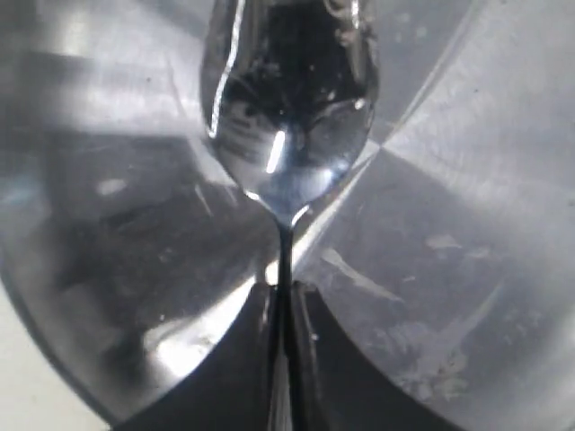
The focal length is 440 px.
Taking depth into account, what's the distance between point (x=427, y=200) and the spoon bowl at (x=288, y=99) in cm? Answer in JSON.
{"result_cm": 8.5}

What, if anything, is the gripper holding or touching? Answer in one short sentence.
The gripper is holding a shiny metal spoon by its handle.

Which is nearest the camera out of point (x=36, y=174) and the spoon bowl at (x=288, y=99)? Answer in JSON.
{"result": "spoon bowl at (x=288, y=99)"}

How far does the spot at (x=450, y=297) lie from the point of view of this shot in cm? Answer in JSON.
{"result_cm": 16.9}

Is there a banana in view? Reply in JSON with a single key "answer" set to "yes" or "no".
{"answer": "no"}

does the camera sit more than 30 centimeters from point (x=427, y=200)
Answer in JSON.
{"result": false}

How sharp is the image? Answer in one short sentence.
The image is somewhat blurry, with soft edges and little fine detail.

